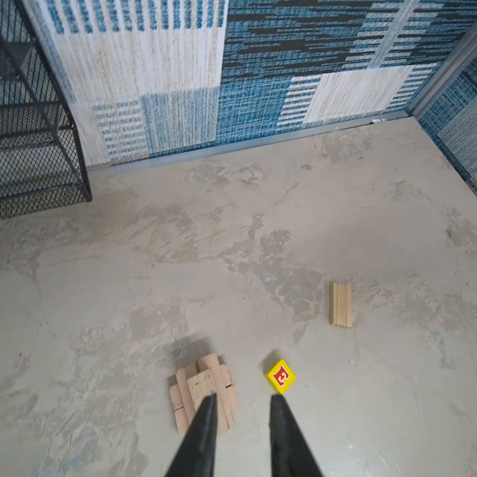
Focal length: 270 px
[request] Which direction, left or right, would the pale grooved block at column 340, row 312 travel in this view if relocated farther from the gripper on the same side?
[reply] right
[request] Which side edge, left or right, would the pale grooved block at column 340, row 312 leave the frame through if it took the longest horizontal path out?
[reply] left
